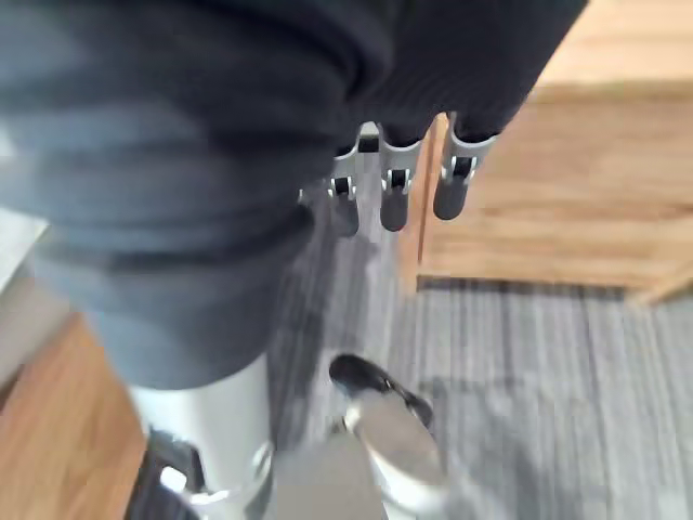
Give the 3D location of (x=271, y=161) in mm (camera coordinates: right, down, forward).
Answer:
(-11, -22, 66)

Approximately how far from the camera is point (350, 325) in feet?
2.571

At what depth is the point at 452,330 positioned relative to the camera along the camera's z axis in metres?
0.756

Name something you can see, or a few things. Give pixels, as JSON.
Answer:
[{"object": "wooden panel", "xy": [564, 196]}]

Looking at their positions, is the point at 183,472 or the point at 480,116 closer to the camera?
the point at 480,116

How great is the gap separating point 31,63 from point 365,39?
0.174 ft

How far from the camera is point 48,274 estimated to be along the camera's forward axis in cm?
8.5

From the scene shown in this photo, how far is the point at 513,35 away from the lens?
0.232 feet

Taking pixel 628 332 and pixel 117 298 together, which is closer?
pixel 117 298

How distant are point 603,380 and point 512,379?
176 millimetres

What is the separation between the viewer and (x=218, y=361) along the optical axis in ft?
0.386

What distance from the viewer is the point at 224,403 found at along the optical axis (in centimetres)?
13.8

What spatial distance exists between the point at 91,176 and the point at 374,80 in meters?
0.060

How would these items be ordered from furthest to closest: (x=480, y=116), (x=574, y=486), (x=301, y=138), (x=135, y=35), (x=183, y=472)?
(x=574, y=486) > (x=183, y=472) > (x=480, y=116) > (x=301, y=138) > (x=135, y=35)

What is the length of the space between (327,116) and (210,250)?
0.139 ft

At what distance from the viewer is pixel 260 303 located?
107 millimetres

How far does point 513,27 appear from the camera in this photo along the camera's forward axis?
2.72 inches

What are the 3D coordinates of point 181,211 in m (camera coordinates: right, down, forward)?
(-0.028, -0.012, 0.065)
